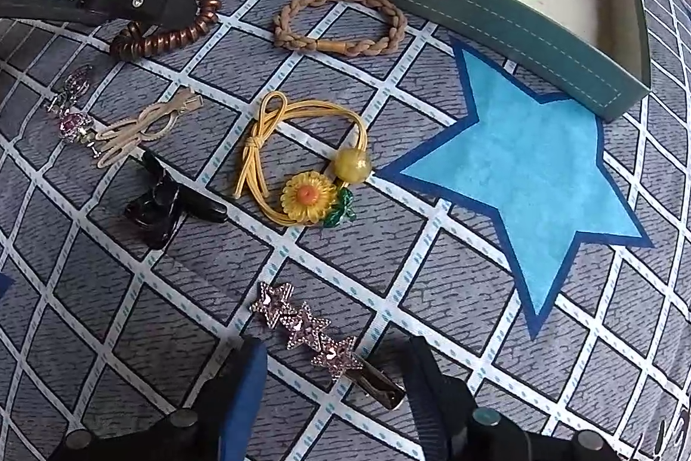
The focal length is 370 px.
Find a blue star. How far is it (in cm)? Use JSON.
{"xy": [523, 159], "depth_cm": 13.7}
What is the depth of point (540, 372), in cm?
12.3
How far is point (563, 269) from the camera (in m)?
0.129
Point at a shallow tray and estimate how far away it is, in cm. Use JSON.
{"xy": [573, 46], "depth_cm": 11.4}
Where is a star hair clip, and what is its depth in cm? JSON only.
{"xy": [334, 356], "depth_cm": 12.5}
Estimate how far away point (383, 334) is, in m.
0.126
